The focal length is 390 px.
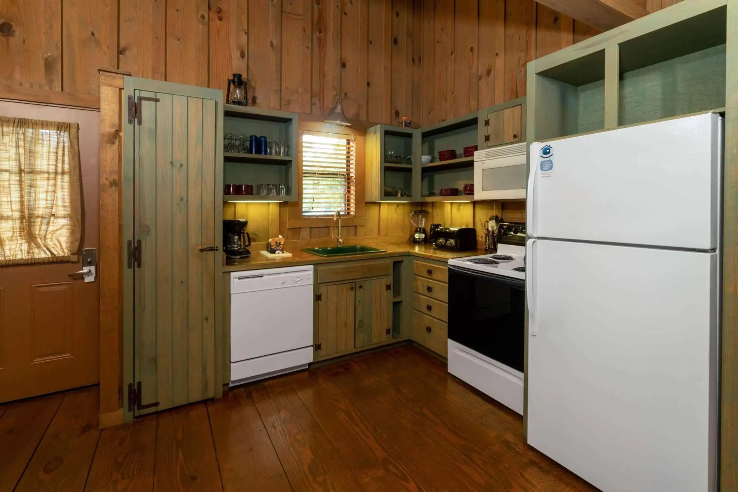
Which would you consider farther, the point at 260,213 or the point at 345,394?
the point at 260,213

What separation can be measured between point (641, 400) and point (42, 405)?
3.53 m

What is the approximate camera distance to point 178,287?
257cm

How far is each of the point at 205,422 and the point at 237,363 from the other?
48cm

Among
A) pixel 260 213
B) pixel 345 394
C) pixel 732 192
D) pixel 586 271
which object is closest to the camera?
pixel 732 192

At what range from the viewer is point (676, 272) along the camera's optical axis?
1.54 meters

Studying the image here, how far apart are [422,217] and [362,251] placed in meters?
0.98

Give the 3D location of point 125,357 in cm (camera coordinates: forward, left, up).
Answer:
(242, 151, -69)

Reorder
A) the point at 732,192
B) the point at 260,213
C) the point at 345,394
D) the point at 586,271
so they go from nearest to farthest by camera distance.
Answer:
1. the point at 732,192
2. the point at 586,271
3. the point at 345,394
4. the point at 260,213

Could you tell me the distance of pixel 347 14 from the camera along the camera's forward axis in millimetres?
3984

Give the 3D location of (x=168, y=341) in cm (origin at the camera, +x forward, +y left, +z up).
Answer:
(255, 132, -63)

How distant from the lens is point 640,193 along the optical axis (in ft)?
5.39

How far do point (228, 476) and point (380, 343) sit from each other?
1812 millimetres

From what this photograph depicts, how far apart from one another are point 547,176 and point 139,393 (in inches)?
108

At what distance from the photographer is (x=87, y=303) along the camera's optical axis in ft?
9.46

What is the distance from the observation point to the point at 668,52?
6.39 ft

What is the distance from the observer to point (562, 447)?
2.00m

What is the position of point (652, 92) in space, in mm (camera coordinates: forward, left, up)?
(2111, -1534, 833)

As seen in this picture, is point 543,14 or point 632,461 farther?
point 543,14

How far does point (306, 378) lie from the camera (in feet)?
10.1

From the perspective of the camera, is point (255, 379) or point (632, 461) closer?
point (632, 461)

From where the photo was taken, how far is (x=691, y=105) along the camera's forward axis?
196 centimetres

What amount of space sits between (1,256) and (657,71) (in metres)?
4.15
